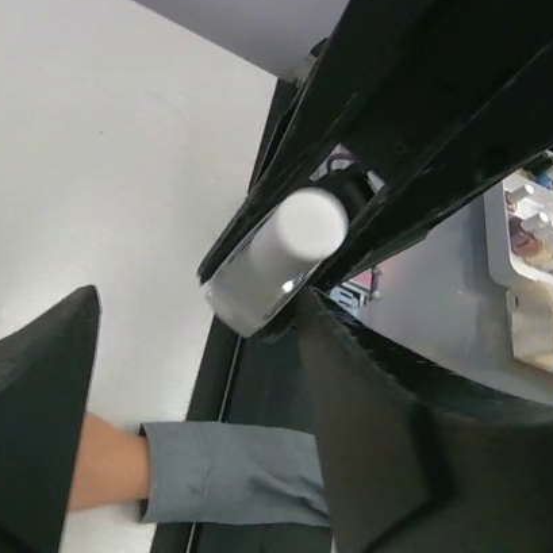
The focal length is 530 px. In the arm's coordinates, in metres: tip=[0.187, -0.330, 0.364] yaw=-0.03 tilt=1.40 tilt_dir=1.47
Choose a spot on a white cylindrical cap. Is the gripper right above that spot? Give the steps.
White cylindrical cap: pixel (303, 231)
Spot straight below the gripper: (43, 446)
Error right in the picture ≈ 0.011 m
Error up in the picture ≈ 0.003 m
Picture right, in the arm's axes = (cos(yaw), sin(yaw)) = (cos(-0.03), sin(-0.03)) = (1.000, -0.030)
Picture up, in the arm's axes = (-sin(yaw), cos(yaw)) = (0.030, 1.000)
Move = error right * picture right + error up * picture up = 0.011 * (1.000, -0.030) + 0.003 * (0.030, 1.000) = (0.011, 0.003) m
New position = tip + move = (0.187, -0.330) + (0.011, 0.003) = (0.198, -0.327) m
Distance to move = sqrt(0.011^2 + 0.003^2) = 0.011 m
Lined up (within 0.02 m)? 0.011 < 0.02, so yes
